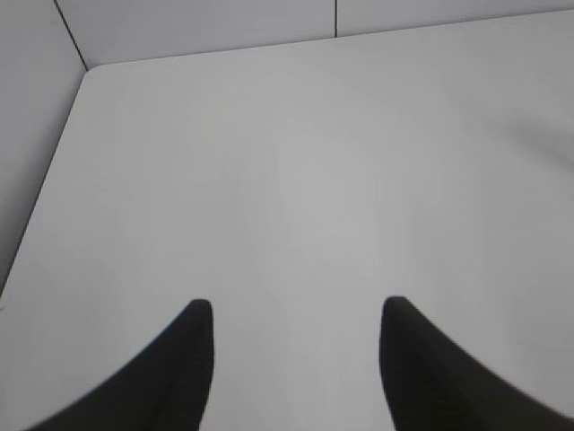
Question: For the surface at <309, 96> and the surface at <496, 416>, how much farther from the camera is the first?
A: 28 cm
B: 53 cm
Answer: B

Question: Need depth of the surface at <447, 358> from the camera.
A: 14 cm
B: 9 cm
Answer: B

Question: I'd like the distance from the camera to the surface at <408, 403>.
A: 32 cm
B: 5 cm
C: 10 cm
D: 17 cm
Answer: C

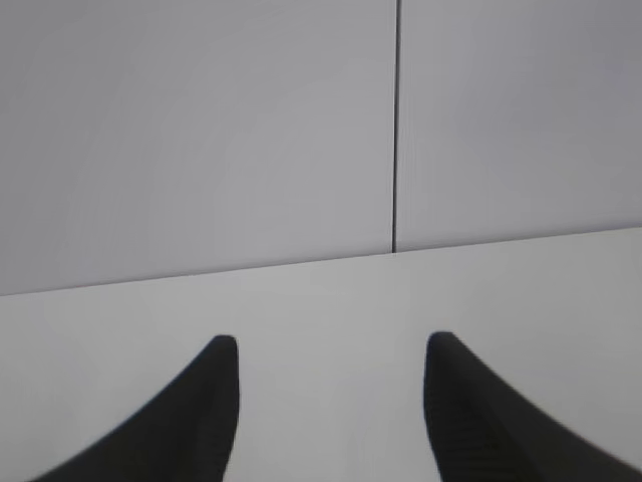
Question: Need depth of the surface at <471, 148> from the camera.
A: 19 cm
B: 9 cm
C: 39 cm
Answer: C

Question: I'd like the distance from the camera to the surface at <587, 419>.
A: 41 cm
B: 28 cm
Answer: B

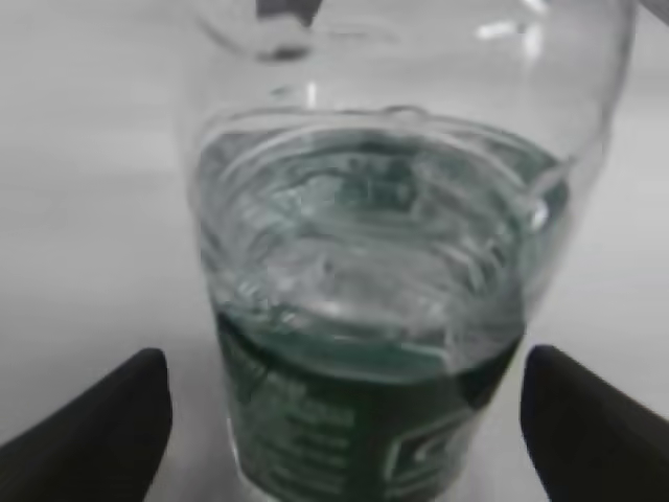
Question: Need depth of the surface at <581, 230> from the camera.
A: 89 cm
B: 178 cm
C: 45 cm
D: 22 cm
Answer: D

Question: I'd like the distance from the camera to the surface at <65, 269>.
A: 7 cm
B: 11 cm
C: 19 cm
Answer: C

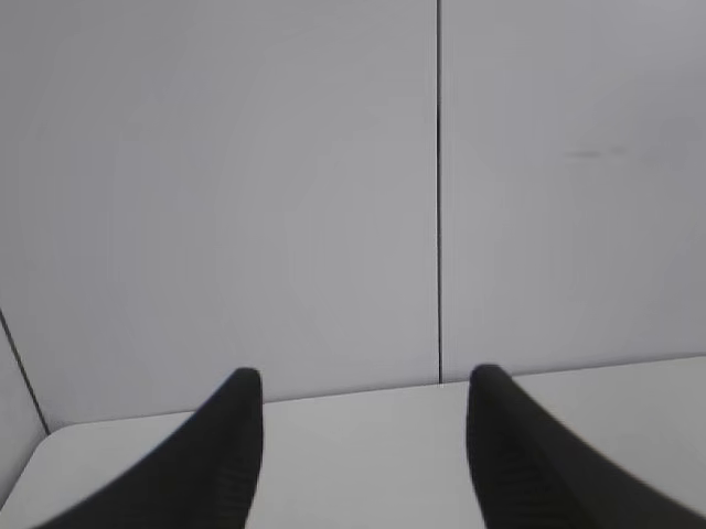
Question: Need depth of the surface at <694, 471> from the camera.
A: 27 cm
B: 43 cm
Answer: B

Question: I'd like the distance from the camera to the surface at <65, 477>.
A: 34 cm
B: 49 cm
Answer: B

